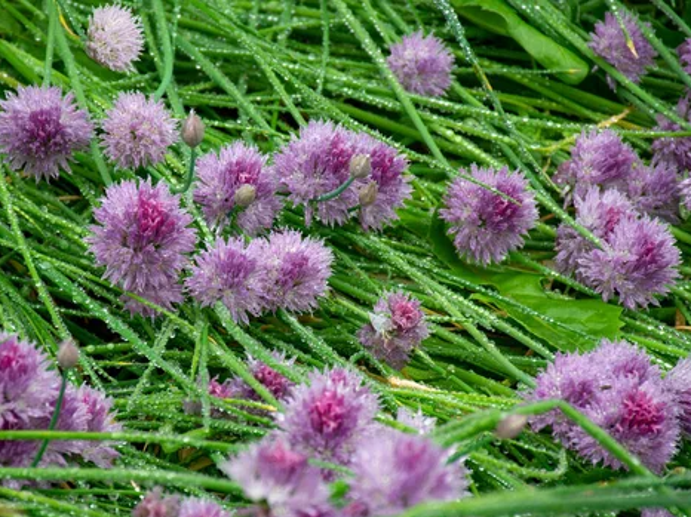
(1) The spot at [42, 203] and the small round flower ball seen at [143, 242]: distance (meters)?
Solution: approximately 0.070 meters
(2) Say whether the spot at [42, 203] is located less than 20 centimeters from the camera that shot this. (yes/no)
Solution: no
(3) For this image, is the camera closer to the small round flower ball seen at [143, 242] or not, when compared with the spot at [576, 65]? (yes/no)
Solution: yes
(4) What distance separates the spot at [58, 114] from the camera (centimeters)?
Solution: approximately 43.7 centimeters
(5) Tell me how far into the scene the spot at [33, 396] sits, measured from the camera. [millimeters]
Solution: approximately 364 millimeters
